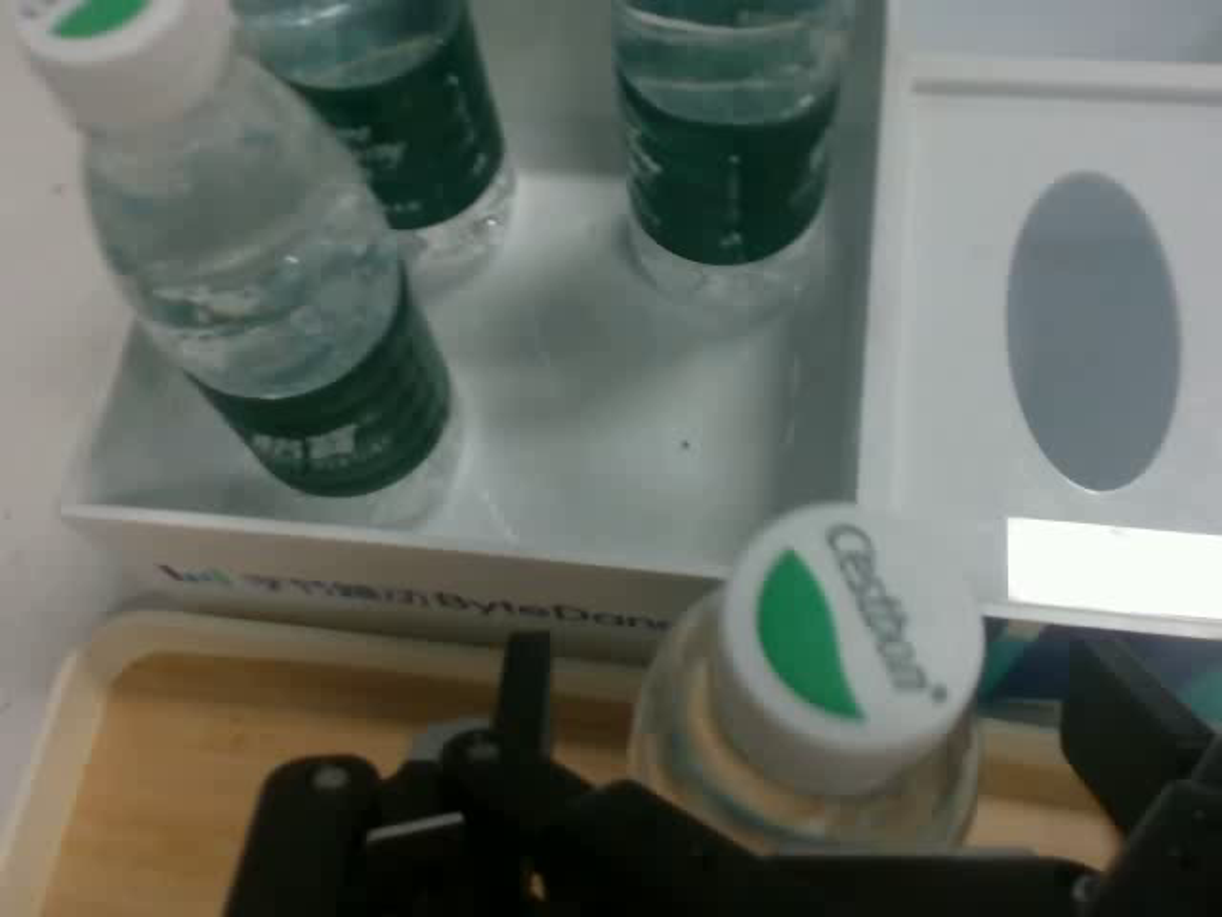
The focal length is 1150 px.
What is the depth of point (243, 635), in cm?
34.1
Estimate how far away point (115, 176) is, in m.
0.216
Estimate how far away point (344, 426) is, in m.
0.291
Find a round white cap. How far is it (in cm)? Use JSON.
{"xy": [850, 629], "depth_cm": 16.0}
